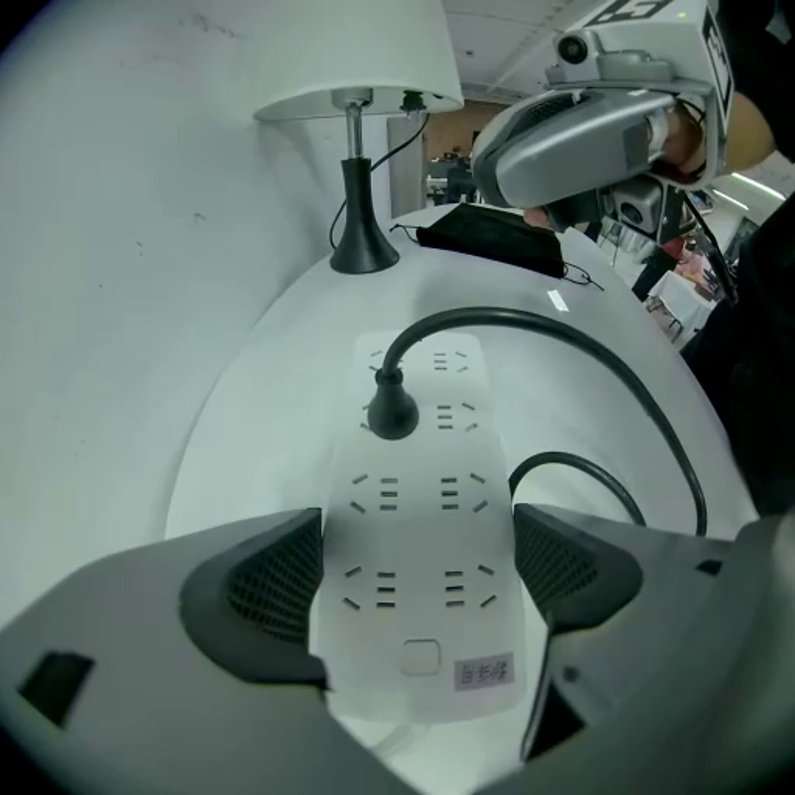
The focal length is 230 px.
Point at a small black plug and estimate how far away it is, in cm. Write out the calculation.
Position in the image: (393, 412)
Endpoints: (370, 405), (415, 405)
Span in the image = 415 - 370 = 45 px
Actual span ≈ 1.9 cm
Depth = focal length · actual span / span in the image = 230 · 1.9 / 45 = 9.7 cm
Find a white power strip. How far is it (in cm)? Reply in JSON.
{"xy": [407, 611], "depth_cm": 6.6}
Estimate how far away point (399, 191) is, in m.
0.802
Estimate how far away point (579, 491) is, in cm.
14.0
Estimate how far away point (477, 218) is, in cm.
46.0
